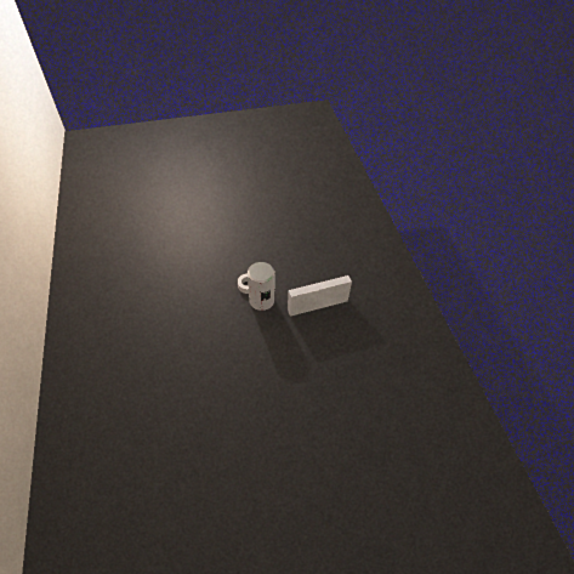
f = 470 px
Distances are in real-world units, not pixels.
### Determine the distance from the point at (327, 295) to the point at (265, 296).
156 mm

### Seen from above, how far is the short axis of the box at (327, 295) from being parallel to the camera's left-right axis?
69°

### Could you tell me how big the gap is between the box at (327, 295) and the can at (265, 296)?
39 mm

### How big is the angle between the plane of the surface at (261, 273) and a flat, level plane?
1°

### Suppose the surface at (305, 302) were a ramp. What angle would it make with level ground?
90°

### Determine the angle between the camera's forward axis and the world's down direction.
38°

